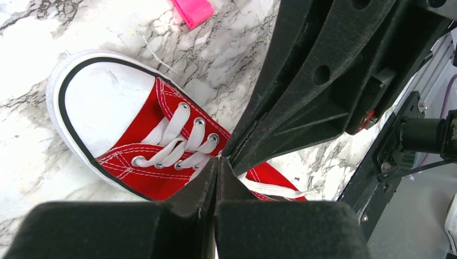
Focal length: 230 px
For the shoe at (143,136) versus the pink marker, the item nearer the tool tip is the shoe.
